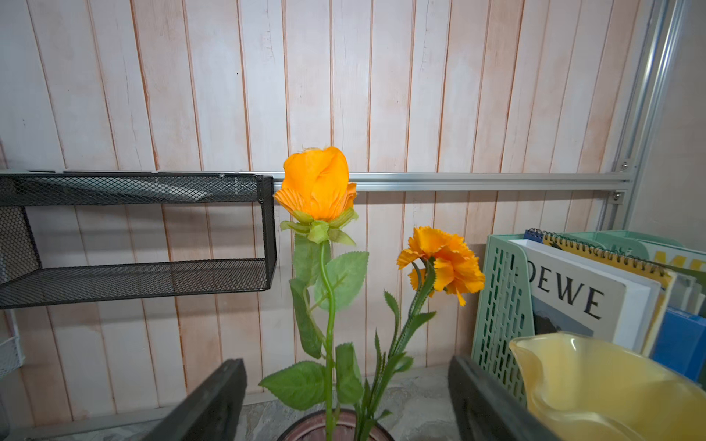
depth from camera for the spot at pixel (295, 58)
Roughly 15.4 inches.

What is the distance between the camera and the spot at pixel (233, 308)?
Roughly 17.8 inches.

Quick one: depth of the spot at pixel (584, 109)?
Roughly 19.7 inches.

Which object has the greater depth, the spot at pixel (387, 48) or the spot at pixel (525, 354)?
The spot at pixel (387, 48).

I want to know how far the spot at pixel (491, 406) is from the camera.
Roughly 2.7 inches.

How far away from the viewer does the spot at pixel (206, 244) sit?
Roughly 16.7 inches.

